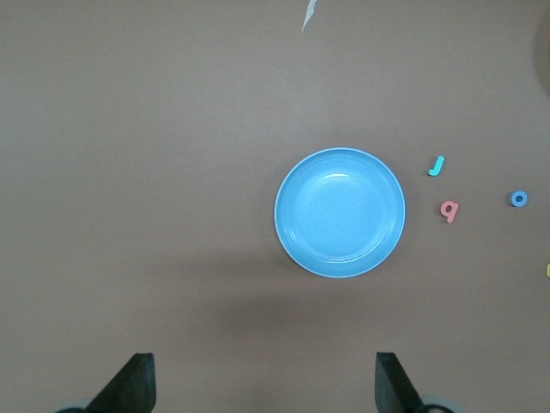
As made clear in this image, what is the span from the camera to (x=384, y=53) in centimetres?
56.0

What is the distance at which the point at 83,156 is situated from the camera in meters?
0.59

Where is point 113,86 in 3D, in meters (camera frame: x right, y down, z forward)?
(-0.242, -0.180, 0.577)

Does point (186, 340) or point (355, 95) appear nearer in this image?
point (355, 95)

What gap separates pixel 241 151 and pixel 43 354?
46.9 centimetres

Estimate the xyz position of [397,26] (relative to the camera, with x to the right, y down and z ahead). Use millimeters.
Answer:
(183, -267, 556)

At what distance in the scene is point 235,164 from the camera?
58.3 cm

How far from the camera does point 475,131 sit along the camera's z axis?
1.863 feet

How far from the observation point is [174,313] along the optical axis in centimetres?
61.0

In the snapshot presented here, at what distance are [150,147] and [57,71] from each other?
17.5cm

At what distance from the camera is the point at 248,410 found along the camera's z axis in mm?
624

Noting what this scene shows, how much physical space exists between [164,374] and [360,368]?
327 mm

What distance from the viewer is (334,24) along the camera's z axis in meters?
0.56

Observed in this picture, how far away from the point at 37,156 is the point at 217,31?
0.34m

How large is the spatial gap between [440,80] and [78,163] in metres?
0.57

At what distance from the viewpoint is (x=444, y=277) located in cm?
59.2

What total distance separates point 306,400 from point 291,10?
0.62 m

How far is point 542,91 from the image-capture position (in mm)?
559

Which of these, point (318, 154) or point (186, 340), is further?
point (186, 340)

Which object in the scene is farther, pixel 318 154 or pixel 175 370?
pixel 175 370

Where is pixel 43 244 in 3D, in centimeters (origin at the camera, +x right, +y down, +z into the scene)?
(-36.7, 6.0, 60.4)
